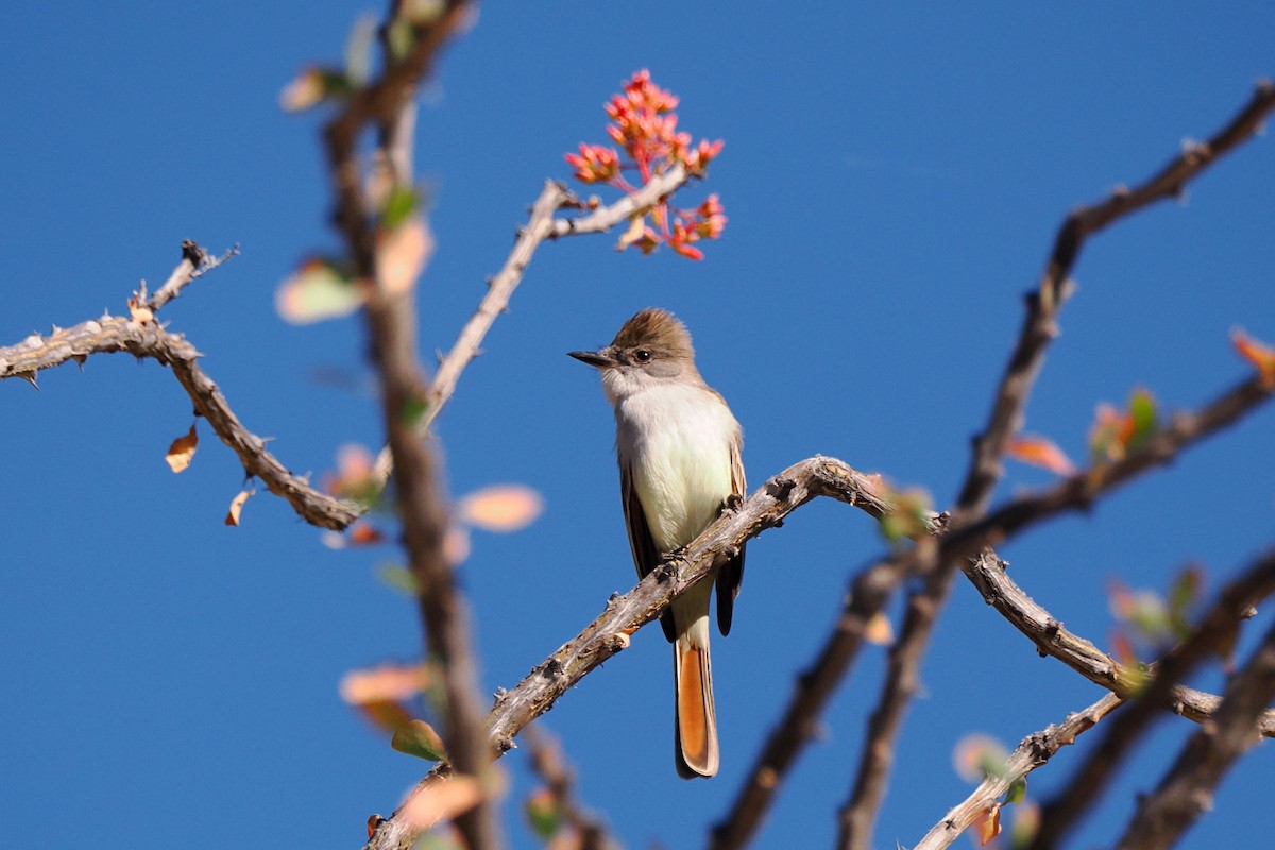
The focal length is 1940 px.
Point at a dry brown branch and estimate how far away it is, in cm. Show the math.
Location: (514, 276)
Opposite edges: (376, 475), (675, 167)
Size in pixels = √((675 − 376)² + (475 − 167)²) = 429 px
Actual size ≈ 17.9 cm
Distance from the camera = focal length × actual size ÷ size in pixels = 1940 × 17.9 ÷ 429 = 80.9 cm
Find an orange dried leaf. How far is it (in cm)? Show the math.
Location: (385, 683)
Opposite edges: (340, 690), (432, 676)
Size in pixels = √((432 − 340)² + (690 − 676)²) = 93 px
Actual size ≈ 2.7 cm
Distance from the camera = focal length × actual size ÷ size in pixels = 1940 × 2.7 ÷ 93 = 56.3 cm
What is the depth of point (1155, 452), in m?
0.581
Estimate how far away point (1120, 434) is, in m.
0.591
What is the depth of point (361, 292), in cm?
54.9
